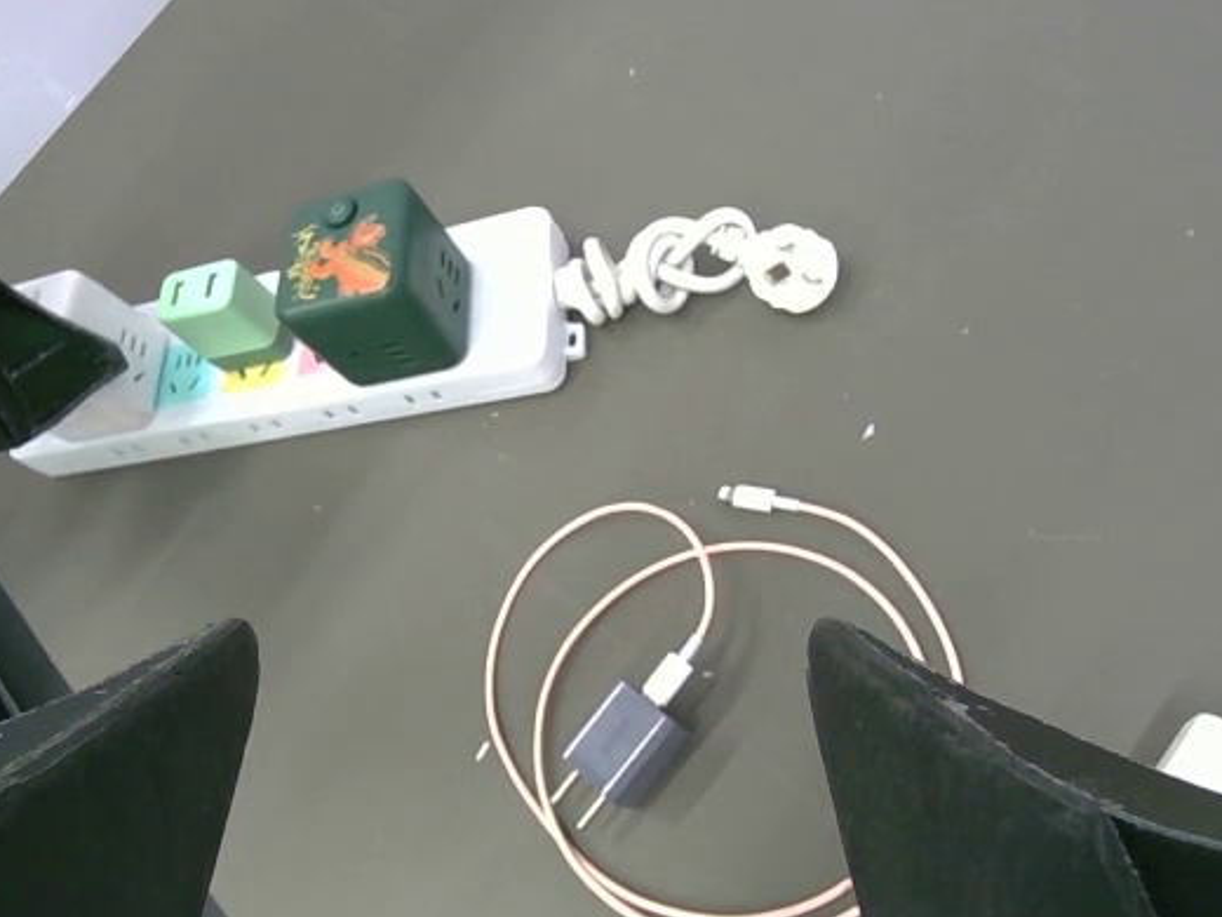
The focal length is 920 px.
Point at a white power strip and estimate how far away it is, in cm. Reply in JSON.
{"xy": [212, 410], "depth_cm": 42.7}
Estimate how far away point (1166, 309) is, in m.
0.314
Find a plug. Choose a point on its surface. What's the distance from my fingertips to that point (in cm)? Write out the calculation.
Where the fingertips would meet: pixel (531, 638), depth ≈ 14.9 cm
Plug: pixel (630, 741), depth ≈ 29.9 cm
Ahead = object depth − fingertip depth = 29.9 − 14.9 = 15.0 cm
Right of the fingertips ≈ 2.9 cm
Down from the fingertips ≈ 5.4 cm
Straight-line distance = √(ahead² + right² + down²) = √(15.0² + 2.9² + 5.4²) = 16.2 cm
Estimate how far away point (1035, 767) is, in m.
0.088
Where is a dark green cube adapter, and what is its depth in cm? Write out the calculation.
Position in the image: (374, 288)
Opposite edges: (351, 193), (392, 379)
Size in pixels = √((392 − 351)² + (379 − 193)²) = 190 px
Physical size ≈ 7.3 cm
Distance from the camera = focal length × physical size ÷ size in pixels = 920 × 7.3 ÷ 190 = 35.3 cm
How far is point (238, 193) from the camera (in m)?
0.529
